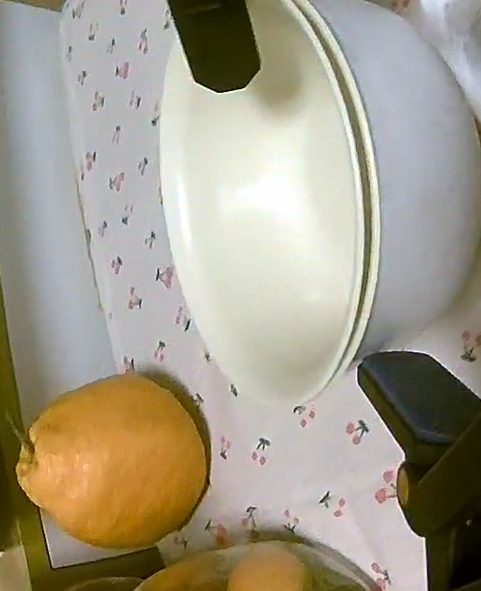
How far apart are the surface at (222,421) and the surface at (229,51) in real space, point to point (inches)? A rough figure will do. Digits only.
9
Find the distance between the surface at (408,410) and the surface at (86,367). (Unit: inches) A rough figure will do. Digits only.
14
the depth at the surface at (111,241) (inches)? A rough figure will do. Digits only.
18
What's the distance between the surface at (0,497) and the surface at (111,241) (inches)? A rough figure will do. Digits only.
7
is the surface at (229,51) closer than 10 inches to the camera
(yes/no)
yes
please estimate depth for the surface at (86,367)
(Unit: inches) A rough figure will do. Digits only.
18
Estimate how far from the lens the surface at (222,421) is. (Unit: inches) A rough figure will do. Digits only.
14
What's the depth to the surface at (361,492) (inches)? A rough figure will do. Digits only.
11
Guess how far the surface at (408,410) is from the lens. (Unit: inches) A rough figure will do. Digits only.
5
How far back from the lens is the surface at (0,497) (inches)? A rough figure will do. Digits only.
16
